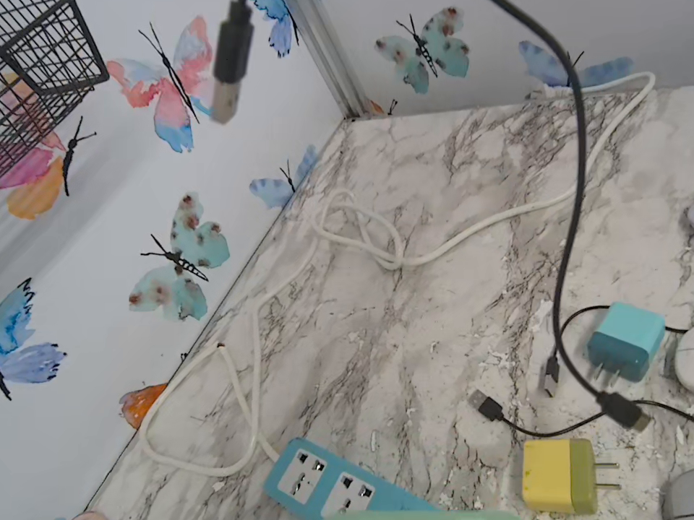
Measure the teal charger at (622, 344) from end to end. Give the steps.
Physical span ~ 5.0 cm
Endpoints: (610, 372), (640, 308)
Apparent span = sqrt((640 - 610)**2 + (372 - 308)**2) = 71 px
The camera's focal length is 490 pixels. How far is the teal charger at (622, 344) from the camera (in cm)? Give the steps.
Depth = focal length * physical span / apparent span = 490 * 5.0 / 71 = 34.5 cm
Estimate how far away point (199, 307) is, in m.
0.620
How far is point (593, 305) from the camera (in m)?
0.414
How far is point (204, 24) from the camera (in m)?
0.592
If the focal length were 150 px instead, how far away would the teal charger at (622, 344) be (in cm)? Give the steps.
Depth = focal length * physical span / apparent span = 150 * 5.0 / 71 = 10.6 cm
